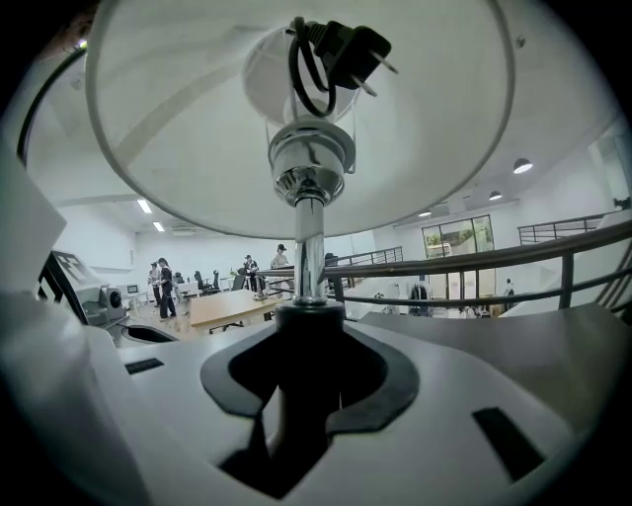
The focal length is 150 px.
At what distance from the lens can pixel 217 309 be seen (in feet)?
3.93

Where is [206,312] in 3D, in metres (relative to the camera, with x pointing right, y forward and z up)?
(-0.981, 1.115, -0.553)

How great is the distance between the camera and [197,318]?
0.96 metres

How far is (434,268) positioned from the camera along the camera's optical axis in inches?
25.06

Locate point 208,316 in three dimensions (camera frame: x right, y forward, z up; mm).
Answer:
(-873, 1009, -533)

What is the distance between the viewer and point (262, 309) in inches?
49.05

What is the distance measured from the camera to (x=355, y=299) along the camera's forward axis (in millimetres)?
1035

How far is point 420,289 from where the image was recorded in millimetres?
6832

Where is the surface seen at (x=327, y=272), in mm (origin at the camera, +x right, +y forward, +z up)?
(92, 1182, -167)

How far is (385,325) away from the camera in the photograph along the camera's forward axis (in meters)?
0.64

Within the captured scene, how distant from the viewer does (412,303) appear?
750mm

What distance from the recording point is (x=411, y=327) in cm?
56.0
